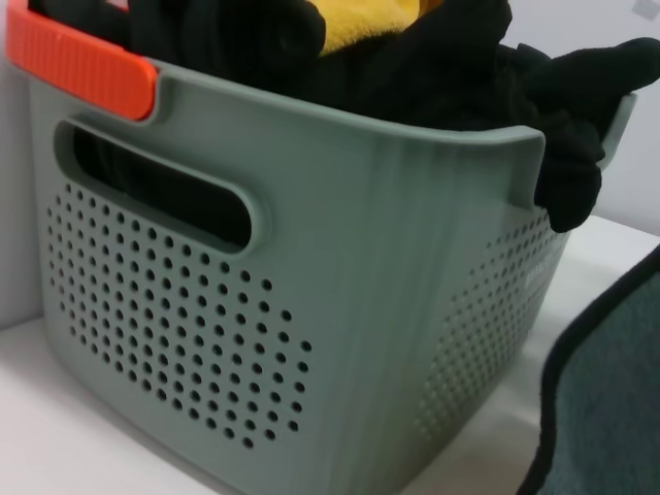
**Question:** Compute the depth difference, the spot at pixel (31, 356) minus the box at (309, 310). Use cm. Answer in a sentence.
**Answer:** Relative to the camera, the spot at pixel (31, 356) is deeper than the box at (309, 310) by 13.7 cm.

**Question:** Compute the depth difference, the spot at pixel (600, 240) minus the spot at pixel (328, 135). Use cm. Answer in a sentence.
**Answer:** Relative to the camera, the spot at pixel (600, 240) is deeper than the spot at pixel (328, 135) by 53.9 cm.

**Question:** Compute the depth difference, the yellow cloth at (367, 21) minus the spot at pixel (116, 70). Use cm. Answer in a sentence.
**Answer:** Relative to the camera, the yellow cloth at (367, 21) is deeper than the spot at pixel (116, 70) by 3.8 cm.

